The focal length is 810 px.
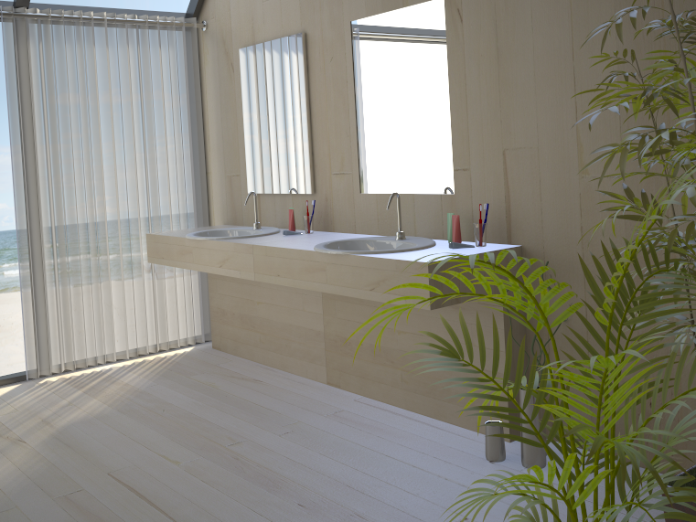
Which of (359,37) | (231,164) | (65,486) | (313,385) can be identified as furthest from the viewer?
(231,164)

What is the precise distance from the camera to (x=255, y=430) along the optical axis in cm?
364

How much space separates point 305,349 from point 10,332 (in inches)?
446

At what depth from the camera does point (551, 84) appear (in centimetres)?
308

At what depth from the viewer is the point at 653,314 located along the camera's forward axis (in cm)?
173

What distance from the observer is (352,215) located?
4134mm

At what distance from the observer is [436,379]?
142 inches

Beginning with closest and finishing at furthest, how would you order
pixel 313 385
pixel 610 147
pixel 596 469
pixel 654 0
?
1. pixel 596 469
2. pixel 610 147
3. pixel 654 0
4. pixel 313 385

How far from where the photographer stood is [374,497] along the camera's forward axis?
289 centimetres

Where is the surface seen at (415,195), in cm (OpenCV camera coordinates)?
(31, -31, 375)

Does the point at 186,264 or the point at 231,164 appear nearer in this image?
the point at 186,264

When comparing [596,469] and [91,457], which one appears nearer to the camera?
[596,469]

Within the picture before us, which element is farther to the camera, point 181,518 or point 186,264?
point 186,264

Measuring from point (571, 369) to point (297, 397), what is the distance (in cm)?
144

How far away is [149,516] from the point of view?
2834 mm

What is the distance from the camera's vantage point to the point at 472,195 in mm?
3477

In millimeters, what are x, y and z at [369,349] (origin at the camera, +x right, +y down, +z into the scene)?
(101, 422, 3955)

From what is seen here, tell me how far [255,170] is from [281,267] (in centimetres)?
119

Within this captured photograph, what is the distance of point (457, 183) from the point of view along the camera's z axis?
11.6 feet

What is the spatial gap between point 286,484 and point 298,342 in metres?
1.43

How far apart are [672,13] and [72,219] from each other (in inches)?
142

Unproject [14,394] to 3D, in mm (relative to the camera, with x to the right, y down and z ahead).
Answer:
(-1789, 711, 4410)

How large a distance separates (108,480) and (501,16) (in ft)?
7.81
